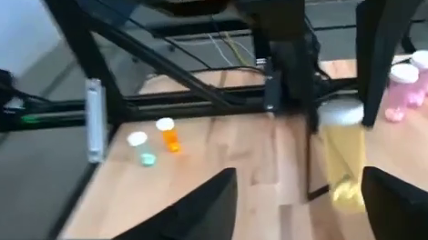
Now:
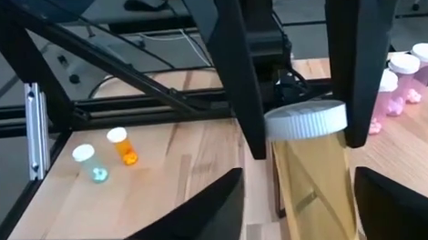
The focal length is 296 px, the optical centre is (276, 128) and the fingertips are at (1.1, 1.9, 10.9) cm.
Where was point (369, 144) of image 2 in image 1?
[392, 130]
